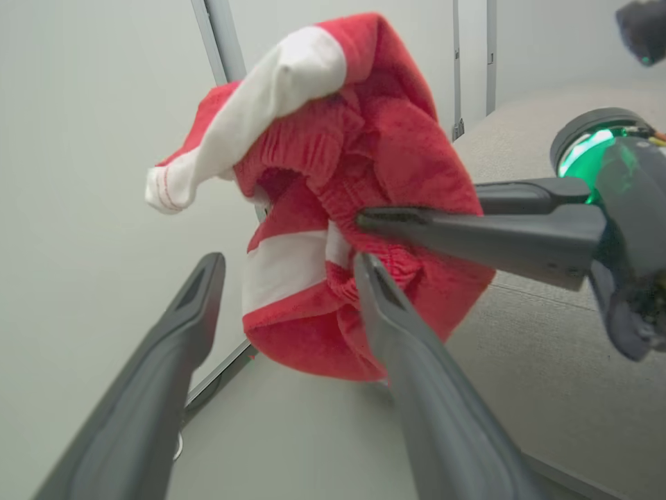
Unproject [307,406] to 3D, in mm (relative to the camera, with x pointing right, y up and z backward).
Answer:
(-51, -312, -680)

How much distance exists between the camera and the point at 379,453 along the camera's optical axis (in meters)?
0.587

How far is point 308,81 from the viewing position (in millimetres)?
98

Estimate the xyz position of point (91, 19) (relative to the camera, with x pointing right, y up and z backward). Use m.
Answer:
(-0.327, 0.316, -0.408)

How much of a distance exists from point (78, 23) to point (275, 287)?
1.657 feet

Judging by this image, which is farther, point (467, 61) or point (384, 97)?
point (467, 61)

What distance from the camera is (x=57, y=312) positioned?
44.5cm

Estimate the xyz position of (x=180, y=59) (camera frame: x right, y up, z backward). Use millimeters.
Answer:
(-248, 314, -519)

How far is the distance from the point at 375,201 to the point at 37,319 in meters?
0.525

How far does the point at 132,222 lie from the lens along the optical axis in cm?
50.9

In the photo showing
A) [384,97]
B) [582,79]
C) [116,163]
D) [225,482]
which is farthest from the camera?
[582,79]

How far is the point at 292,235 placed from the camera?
0.521 feet

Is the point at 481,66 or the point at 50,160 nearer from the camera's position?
the point at 50,160

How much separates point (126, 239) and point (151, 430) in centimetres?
53.8

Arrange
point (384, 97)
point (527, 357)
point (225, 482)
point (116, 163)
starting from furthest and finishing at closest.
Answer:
point (225, 482) > point (116, 163) > point (527, 357) > point (384, 97)

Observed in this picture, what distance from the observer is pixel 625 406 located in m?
0.326

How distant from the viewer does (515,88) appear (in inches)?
53.99

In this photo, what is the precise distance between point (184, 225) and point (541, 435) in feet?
1.934

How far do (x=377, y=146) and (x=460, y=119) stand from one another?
1598 millimetres

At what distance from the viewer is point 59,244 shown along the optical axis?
0.431 metres

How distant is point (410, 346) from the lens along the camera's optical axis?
73mm

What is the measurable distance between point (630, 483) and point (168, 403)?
0.489m

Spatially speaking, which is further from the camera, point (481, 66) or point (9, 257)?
point (481, 66)
